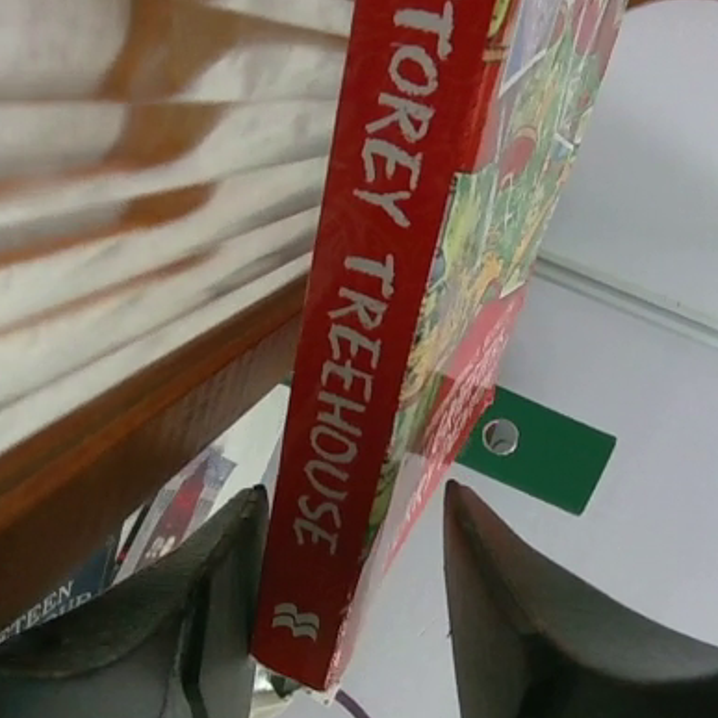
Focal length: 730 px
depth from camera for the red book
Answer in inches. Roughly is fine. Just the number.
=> 3
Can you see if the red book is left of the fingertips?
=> No
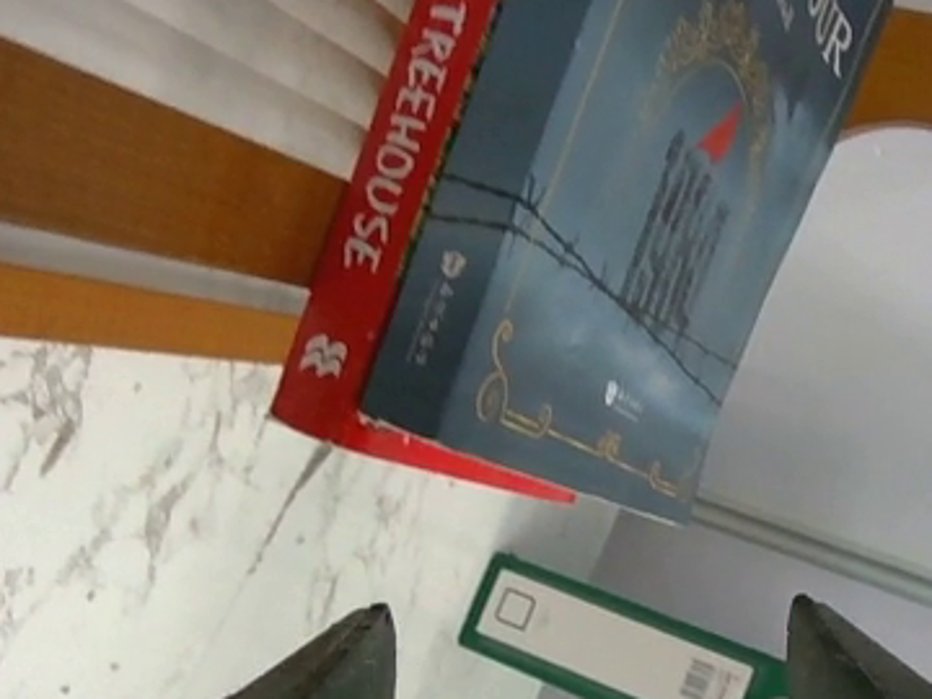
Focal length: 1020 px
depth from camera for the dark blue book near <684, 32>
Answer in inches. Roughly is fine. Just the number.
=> 8
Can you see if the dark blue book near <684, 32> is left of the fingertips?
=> No
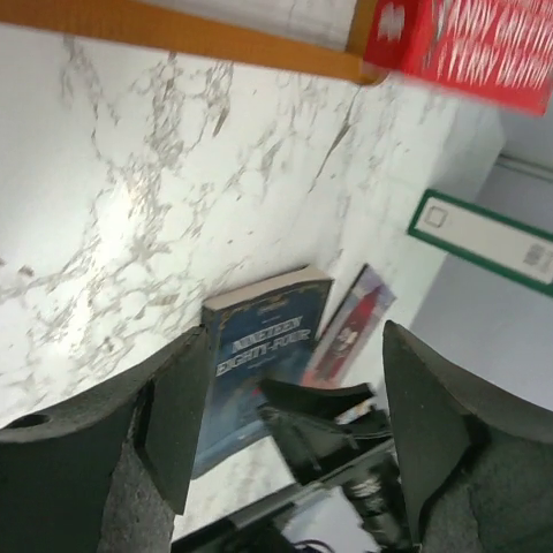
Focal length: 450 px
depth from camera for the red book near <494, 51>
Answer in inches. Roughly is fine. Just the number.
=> 6
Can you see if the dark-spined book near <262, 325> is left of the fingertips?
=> Yes
